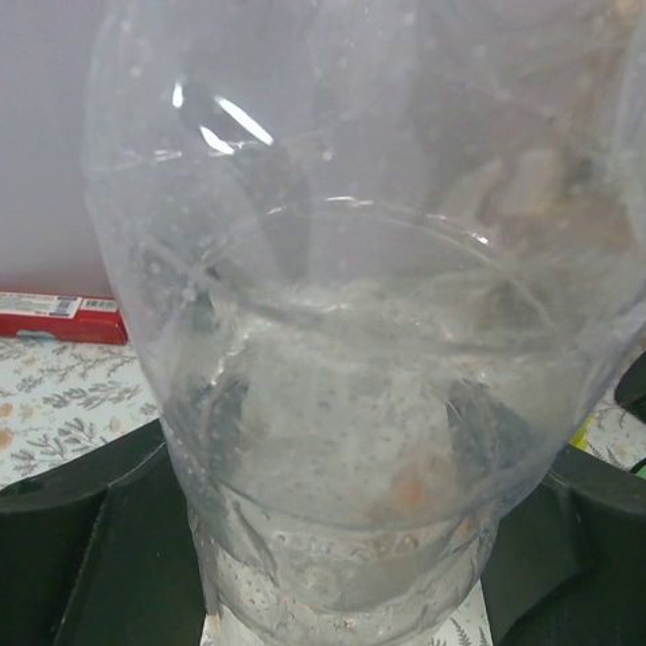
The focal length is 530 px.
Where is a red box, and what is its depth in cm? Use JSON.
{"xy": [86, 319], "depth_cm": 64.3}
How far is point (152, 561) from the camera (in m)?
0.085
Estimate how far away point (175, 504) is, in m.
0.097
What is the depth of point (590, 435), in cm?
66.1
